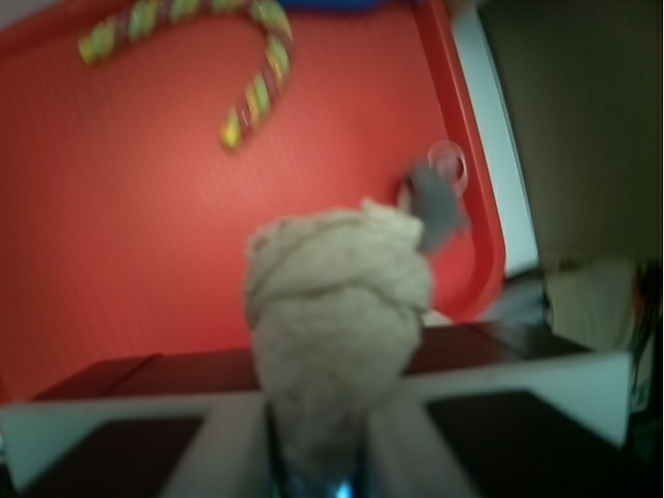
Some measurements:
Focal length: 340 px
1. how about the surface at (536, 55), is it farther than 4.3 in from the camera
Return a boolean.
true
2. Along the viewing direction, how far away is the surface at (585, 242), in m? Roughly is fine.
0.26
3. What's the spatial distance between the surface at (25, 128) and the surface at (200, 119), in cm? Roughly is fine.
12
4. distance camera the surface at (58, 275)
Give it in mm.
221
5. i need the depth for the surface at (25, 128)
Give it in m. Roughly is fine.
0.21
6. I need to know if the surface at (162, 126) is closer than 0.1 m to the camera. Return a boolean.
false
